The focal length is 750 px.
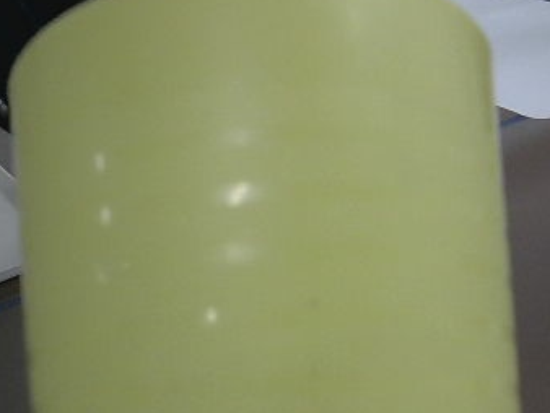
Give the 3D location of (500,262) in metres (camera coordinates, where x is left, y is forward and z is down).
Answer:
(-0.032, 0.114, 0.008)

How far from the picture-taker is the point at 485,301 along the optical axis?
0.108 m

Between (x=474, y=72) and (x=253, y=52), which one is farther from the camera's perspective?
(x=474, y=72)

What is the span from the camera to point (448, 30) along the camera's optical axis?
11.0cm

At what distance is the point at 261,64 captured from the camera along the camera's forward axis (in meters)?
0.095

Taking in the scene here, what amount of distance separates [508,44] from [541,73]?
0.145m

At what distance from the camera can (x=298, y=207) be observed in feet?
0.306

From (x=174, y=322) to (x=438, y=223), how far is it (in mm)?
37

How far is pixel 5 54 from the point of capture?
0.553ft

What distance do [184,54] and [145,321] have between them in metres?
0.034

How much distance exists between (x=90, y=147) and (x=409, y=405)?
0.171ft

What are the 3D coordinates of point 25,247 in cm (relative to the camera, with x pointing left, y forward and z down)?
(3.7, 11.0, 0.6)

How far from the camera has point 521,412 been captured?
0.441 metres

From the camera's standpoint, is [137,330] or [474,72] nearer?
[137,330]

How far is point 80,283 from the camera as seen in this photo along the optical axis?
0.098m

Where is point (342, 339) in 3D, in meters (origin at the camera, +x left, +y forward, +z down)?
(-0.008, 0.094, 0.016)

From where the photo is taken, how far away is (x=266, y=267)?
92 millimetres

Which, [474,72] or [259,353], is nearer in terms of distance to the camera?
[259,353]

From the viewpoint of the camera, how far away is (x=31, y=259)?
0.107 meters
